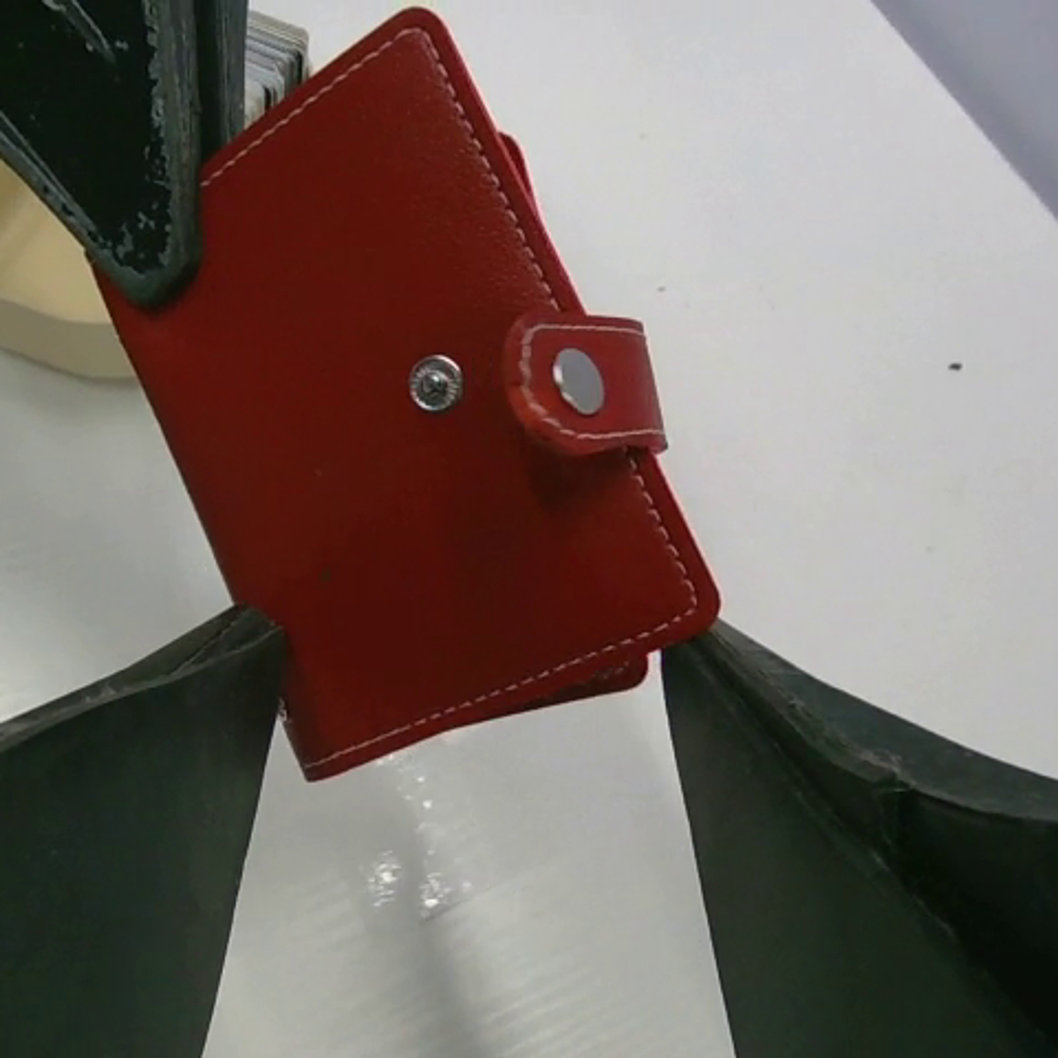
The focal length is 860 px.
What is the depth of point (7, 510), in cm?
30.3
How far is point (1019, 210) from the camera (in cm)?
52.0
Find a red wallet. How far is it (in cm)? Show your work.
Pixel: (472, 560)
Opposite edges: (284, 104), (539, 707)
Apparent span = √((539 − 284)² + (707 − 104)²) = 655 px
True span ≈ 10.1 cm
Distance from the camera = focal length × true span ÷ apparent span = 860 × 10.1 ÷ 655 = 13.3 cm
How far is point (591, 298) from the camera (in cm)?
40.7
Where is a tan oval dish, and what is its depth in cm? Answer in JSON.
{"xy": [12, 265], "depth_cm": 34.3}
